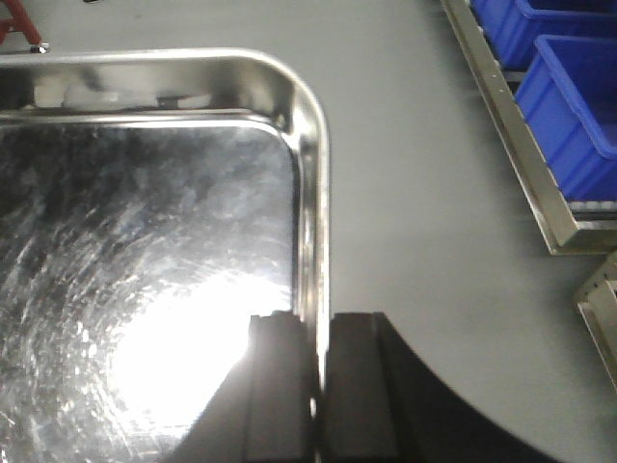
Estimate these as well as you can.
Can you tell how far the point at column 487, row 215 is from the camera? Give it in inches. A rough figure will do.
50 inches.
Can you tell how far the point at column 566, row 68 is from the camera? Give it in inches. A rough figure will do.
56 inches.
Can you tell how far the point at column 301, row 284 is from the camera? Give it in inches. A rough figure will do.
7 inches.
Can you tell how far the point at column 579, row 436 is from the camera? Give it in inches. A rough figure will do.
40 inches.
Can you tell how far the point at column 568, row 428 is from the camera? Give it in inches. A rough figure will do.
41 inches.
Can you tell how far the point at column 219, row 242 is from the camera? Give it in inches. A rough figure will do.
6 inches.
